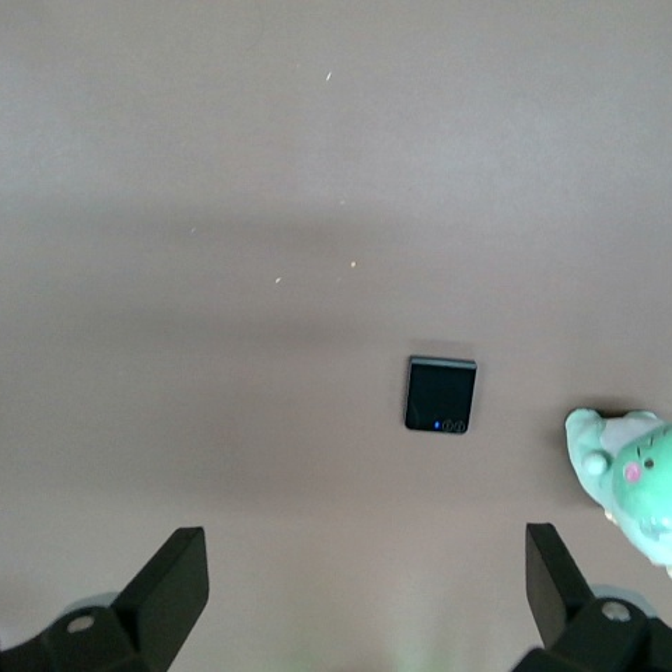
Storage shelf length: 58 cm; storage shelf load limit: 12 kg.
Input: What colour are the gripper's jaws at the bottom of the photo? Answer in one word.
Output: Black
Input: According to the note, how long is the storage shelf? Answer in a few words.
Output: 58 cm
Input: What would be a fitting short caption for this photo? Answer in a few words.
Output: Gripper above a dark device and plush toy
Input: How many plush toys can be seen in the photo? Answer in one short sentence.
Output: There is one plush toy.
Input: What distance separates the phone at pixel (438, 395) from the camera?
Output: 592 mm.
